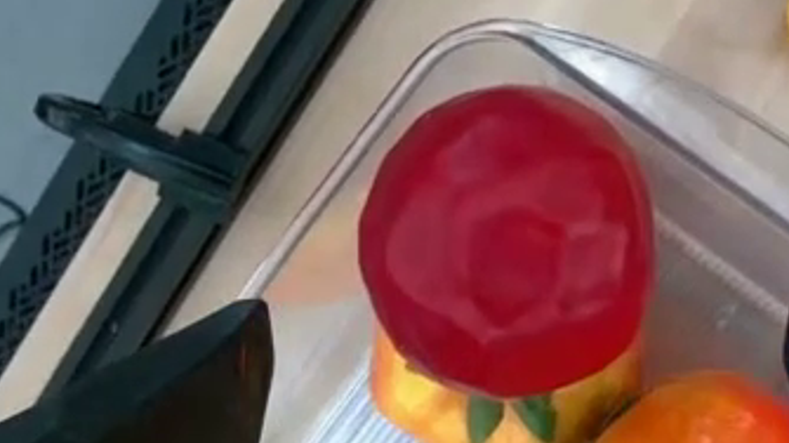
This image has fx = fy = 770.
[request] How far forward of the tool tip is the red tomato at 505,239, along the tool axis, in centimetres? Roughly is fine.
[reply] 4
